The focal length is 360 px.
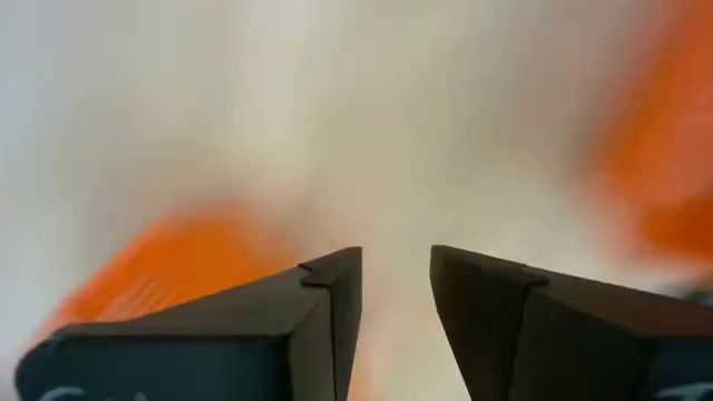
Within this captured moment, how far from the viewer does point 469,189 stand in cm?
19.9

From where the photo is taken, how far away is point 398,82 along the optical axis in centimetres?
18.1

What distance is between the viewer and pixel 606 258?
21.1 cm

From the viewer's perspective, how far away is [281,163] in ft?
0.649

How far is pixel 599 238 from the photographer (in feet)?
0.678

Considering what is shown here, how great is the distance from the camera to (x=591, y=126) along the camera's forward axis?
0.185m

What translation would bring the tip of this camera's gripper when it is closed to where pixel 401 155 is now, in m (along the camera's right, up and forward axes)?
(0.012, 0.045, 0.084)

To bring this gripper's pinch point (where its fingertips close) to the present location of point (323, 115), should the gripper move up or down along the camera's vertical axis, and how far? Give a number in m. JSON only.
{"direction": "up", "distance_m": 0.065}

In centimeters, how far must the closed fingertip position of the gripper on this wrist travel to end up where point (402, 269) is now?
11.2

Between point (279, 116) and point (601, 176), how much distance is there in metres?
0.177

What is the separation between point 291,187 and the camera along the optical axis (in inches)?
7.98

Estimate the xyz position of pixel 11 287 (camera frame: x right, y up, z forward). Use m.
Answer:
(-0.234, -0.057, 0.240)

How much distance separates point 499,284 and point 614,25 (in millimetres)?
170

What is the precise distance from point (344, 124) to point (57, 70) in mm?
152

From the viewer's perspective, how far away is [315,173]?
0.199 m

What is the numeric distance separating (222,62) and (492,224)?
0.556 ft

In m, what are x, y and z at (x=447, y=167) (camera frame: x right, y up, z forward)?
(0.047, 0.020, 0.195)

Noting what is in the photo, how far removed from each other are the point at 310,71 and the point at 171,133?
86 mm

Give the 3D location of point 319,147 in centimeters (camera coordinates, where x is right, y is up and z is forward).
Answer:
(-2.2, 3.0, 19.4)

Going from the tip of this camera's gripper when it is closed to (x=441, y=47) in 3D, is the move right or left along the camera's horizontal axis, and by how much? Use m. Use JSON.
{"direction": "right", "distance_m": 0.030}

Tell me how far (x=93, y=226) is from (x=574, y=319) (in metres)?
0.258

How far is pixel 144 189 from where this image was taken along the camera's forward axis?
0.211 metres
